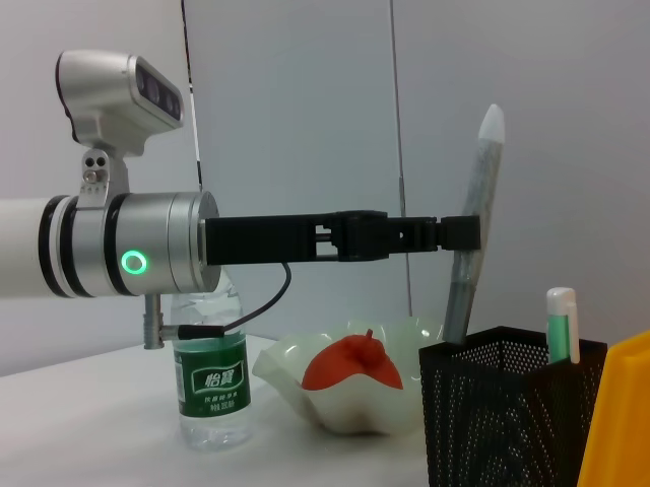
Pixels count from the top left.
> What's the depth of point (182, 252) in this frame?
34.3cm
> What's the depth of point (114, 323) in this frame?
87.2cm
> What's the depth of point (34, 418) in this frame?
60.9cm
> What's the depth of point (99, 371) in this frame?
76.1cm
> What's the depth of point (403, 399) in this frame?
45.6cm
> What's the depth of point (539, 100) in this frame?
52.0cm
